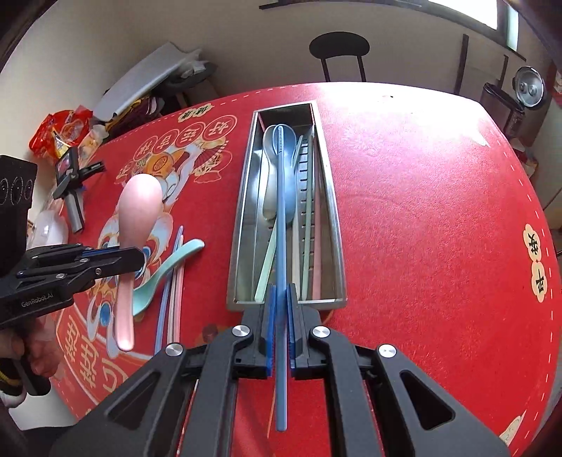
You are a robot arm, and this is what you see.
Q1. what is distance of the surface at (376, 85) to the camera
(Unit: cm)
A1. Roughly 34.4 cm from the viewpoint.

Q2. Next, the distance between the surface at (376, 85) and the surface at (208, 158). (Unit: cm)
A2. Around 37.4 cm.

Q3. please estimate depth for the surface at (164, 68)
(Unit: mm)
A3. Estimated at 699 mm.

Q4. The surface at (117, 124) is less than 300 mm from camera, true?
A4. No

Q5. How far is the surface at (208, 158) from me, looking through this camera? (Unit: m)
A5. It's about 0.333 m away.

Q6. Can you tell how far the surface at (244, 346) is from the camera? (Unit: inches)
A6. Around 3.0 in.

